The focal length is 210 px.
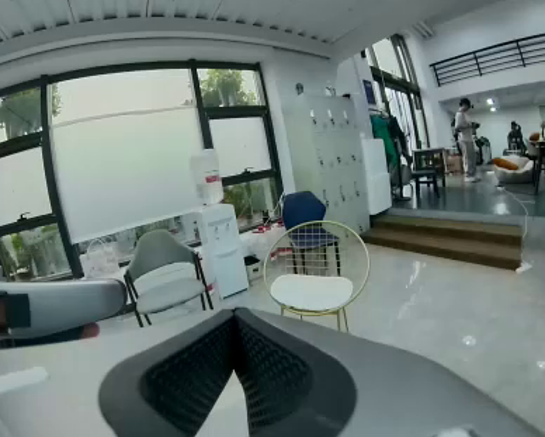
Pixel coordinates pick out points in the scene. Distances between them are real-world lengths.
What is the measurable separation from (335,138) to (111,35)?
250.5 centimetres

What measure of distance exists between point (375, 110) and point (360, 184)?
1.693 meters

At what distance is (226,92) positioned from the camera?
2286mm

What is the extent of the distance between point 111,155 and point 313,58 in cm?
294.4

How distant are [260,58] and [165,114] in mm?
1441

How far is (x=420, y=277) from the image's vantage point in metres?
1.669

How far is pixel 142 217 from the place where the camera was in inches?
76.12

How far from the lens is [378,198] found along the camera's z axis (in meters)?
2.802

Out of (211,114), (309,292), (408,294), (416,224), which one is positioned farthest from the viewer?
(416,224)

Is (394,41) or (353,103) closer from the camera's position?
(353,103)

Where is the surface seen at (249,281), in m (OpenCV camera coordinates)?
(-0.213, 0.610, 1.996)

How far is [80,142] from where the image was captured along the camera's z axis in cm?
149.1

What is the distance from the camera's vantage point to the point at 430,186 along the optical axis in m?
3.782

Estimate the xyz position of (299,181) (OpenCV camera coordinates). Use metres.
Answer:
(0.326, -0.427, 2.492)

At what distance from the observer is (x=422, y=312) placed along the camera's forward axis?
127.3 cm

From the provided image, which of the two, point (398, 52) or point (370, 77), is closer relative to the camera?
point (370, 77)

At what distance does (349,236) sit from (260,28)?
106.86 inches

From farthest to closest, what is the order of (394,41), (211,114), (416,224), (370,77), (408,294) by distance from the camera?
(394,41), (370,77), (416,224), (211,114), (408,294)

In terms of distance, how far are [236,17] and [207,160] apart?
1.729 metres

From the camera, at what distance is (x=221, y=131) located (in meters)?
2.294

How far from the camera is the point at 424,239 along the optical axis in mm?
2146

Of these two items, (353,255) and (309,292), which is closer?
(309,292)

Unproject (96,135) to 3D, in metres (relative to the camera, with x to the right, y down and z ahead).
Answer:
(-1.708, -0.821, 1.568)
